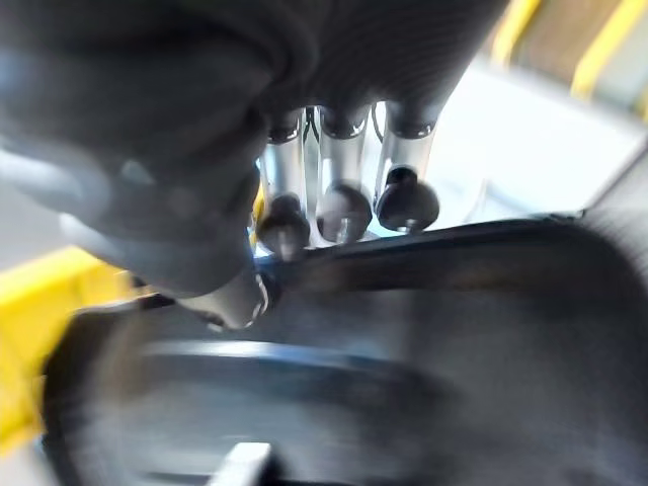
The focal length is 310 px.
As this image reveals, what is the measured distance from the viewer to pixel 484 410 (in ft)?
0.274

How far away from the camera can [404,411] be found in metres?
0.084

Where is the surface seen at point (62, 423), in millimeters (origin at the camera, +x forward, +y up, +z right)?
(99, -56, -84)

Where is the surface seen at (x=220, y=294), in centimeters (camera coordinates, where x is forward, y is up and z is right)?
(6.6, -0.8, -2.1)

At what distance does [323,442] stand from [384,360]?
1.09 inches

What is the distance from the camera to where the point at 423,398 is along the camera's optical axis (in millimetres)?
87

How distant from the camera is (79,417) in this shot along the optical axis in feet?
0.320

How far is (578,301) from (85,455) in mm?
157

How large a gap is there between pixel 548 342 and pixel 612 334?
0.015 meters

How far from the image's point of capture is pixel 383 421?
0.265 feet

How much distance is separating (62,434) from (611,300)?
0.171 meters

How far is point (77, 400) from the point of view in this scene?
9.8cm

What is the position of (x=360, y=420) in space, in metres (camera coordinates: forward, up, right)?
(0.080, -0.044, 0.012)

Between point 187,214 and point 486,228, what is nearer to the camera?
point 187,214

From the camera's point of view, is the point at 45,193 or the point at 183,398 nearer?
the point at 45,193

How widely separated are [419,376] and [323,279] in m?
0.040

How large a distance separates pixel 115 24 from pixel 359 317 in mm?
83

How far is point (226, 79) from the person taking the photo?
40mm

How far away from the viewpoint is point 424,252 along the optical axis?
0.310 ft

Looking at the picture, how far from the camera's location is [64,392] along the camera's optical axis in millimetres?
99
